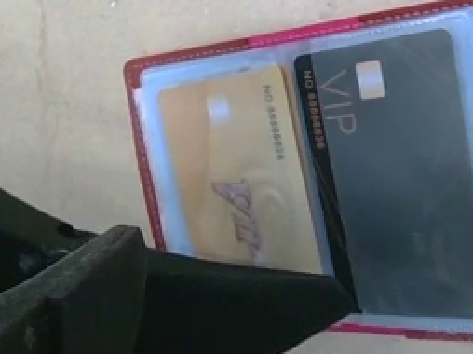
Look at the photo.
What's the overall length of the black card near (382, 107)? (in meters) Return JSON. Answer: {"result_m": 0.085}
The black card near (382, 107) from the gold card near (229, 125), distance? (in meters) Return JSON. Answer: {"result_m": 0.062}
